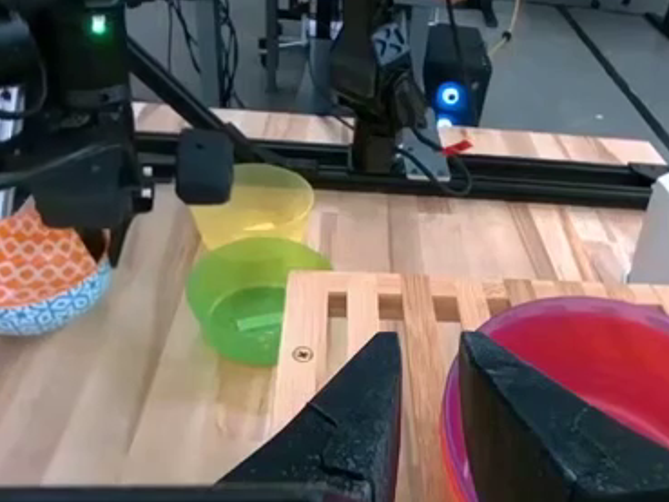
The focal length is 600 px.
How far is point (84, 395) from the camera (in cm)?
42.8
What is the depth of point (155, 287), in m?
0.53
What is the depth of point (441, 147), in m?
0.73
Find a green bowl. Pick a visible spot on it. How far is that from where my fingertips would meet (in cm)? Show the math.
Where the fingertips would meet: pixel (442, 365), depth ≈ 10.9 cm
Green bowl: pixel (236, 285), depth ≈ 52.0 cm
Ahead = object depth - fingertip depth = 52.0 - 10.9 = 41.1 cm
Right of the fingertips ≈ -14.1 cm
Down from the fingertips ≈ 0.0 cm
Distance = √(ahead² + right² + down²) = √(41.1² + (-14.1)² + 0.0²) = 43.5 cm
